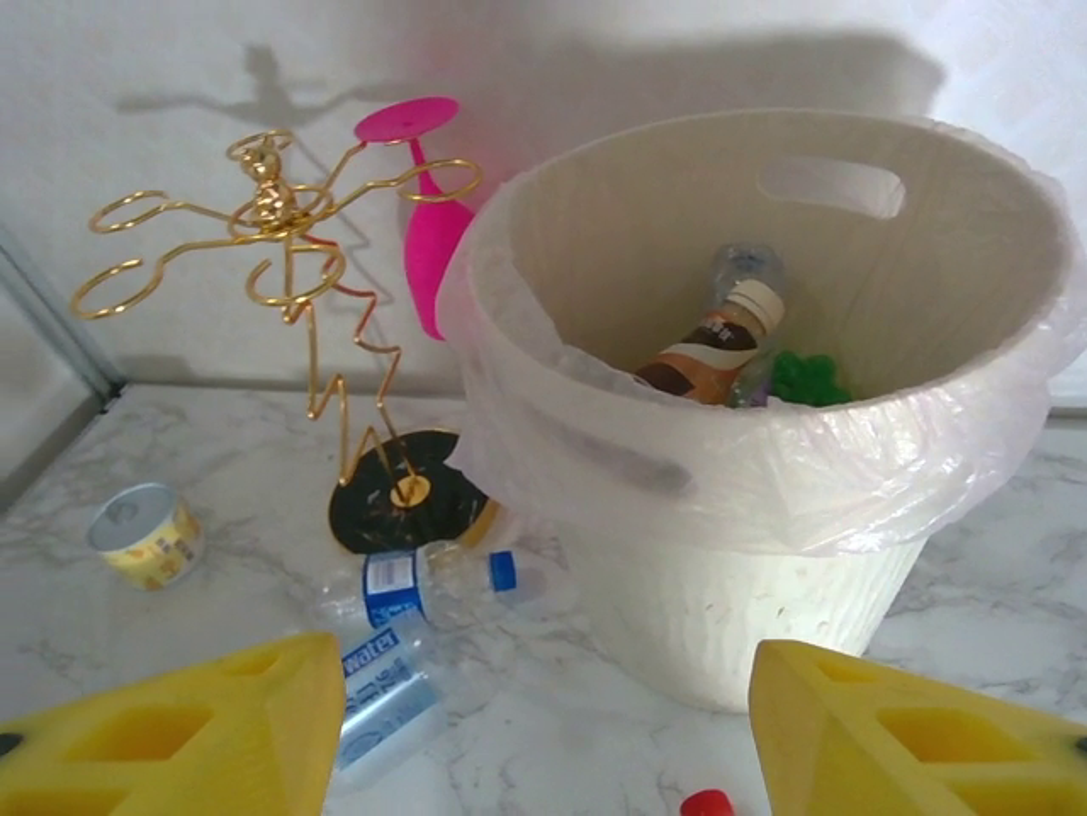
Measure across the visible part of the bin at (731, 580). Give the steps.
Actual span: about 27.2 cm
Opposite edges: (539, 168), (952, 521)
Span in the image = sqrt((952 - 539)^2 + (521 - 168)^2) = 543 px
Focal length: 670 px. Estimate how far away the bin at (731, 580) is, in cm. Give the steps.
Distance = focal length * actual span / span in the image = 670 * 27.2 / 543 = 33.6 cm
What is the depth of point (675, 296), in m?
0.465
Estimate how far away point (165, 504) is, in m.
0.580
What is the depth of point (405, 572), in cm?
49.5
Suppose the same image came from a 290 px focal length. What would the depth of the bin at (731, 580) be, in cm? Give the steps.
Distance = focal length * actual span / span in the image = 290 * 27.2 / 543 = 14.5 cm
